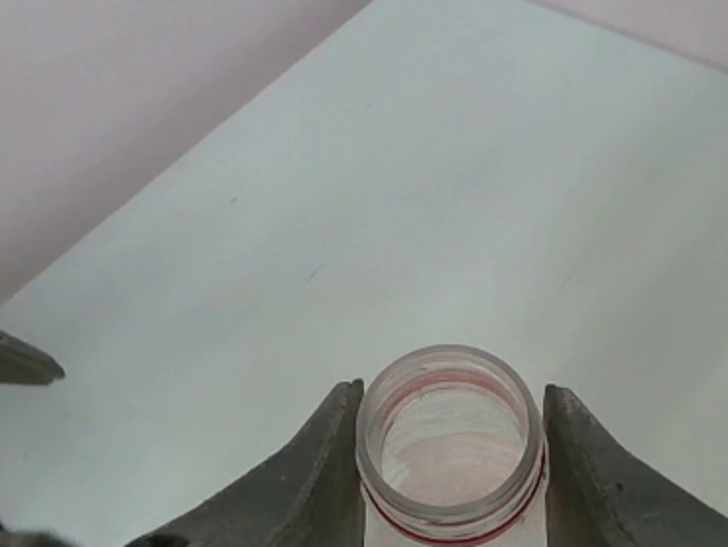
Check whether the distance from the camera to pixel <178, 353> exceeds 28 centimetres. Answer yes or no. yes
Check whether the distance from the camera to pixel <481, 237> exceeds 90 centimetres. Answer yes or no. no
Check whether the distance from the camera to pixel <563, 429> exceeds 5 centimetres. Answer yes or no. yes
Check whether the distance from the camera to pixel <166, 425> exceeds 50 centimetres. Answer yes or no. yes
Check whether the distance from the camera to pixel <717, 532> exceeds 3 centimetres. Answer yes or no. yes
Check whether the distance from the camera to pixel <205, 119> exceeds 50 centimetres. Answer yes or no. yes
